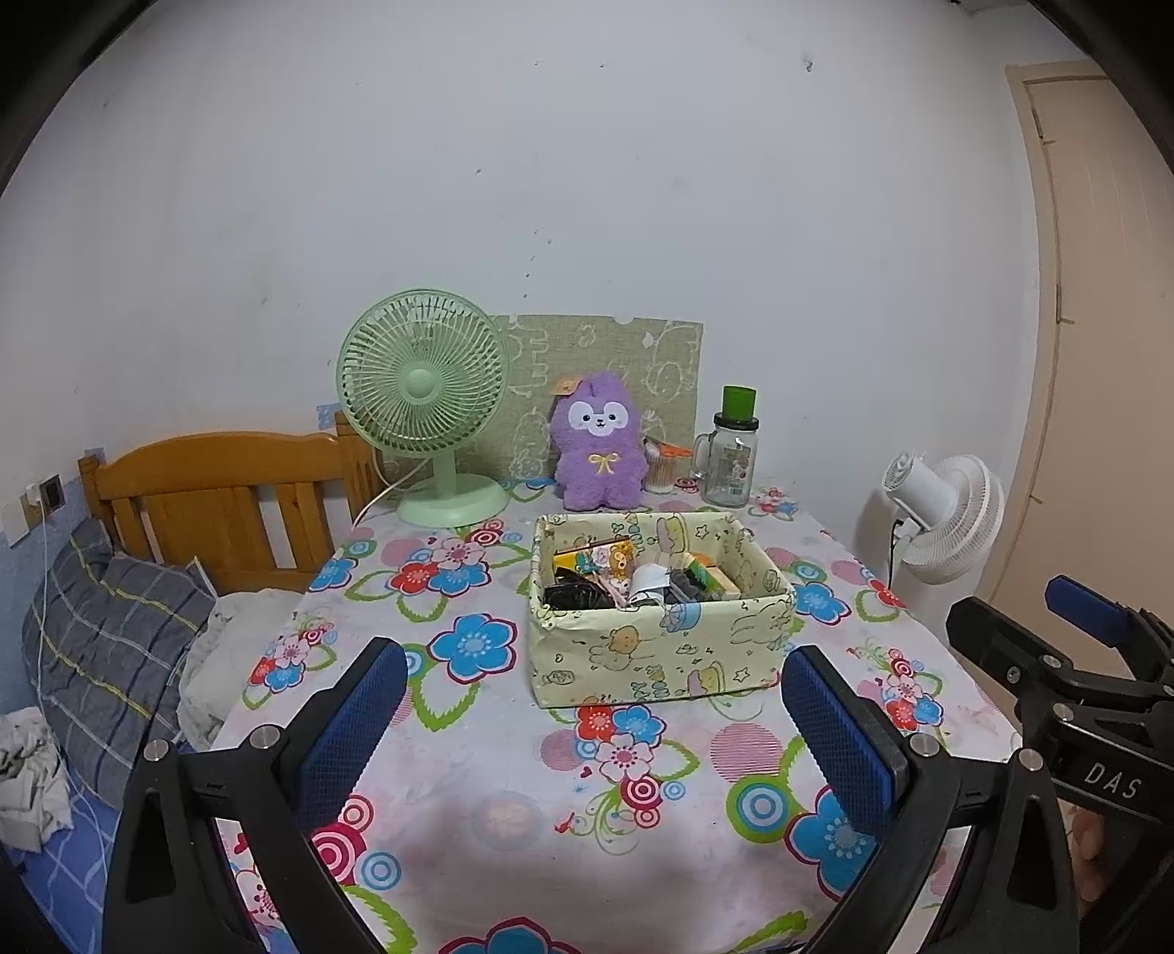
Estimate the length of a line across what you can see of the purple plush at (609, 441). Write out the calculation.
True size ≈ 13.0 cm
Opposite edges: (558, 446), (642, 438)
Size in the image = √((642 − 558)² + (446 − 438)²) = 84 px
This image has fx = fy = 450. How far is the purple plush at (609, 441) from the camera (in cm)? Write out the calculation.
Distance from the camera = focal length × true size / size in the image = 450 × 13.0 / 84 = 69.6 cm
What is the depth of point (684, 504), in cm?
70.4
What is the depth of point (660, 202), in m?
0.62
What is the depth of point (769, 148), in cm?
57.3
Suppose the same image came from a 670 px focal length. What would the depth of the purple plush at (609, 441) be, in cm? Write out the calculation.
Distance from the camera = focal length × true size / size in the image = 670 × 13.0 / 84 = 103.7 cm
